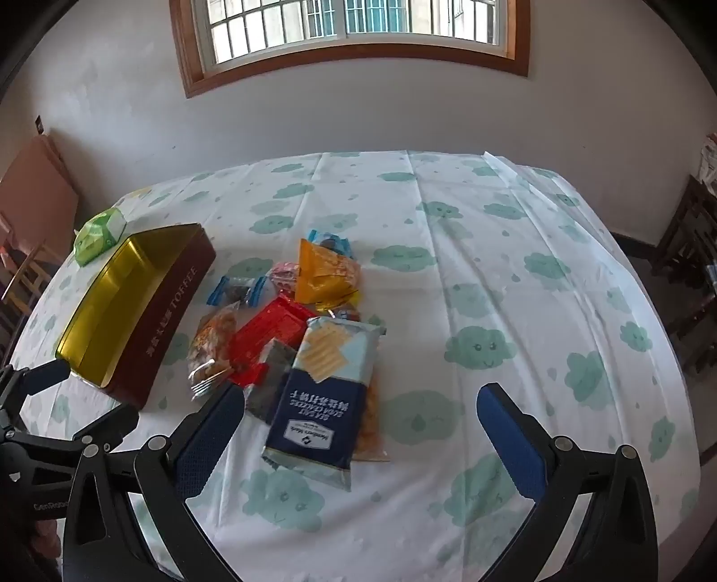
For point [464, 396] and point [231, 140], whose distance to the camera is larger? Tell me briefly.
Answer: Of point [464, 396] and point [231, 140], the camera is farther from point [231, 140].
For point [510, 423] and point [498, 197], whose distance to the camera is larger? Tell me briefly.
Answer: Of point [510, 423] and point [498, 197], the camera is farther from point [498, 197].
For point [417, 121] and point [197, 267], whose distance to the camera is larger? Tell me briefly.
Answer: Of point [417, 121] and point [197, 267], the camera is farther from point [417, 121].
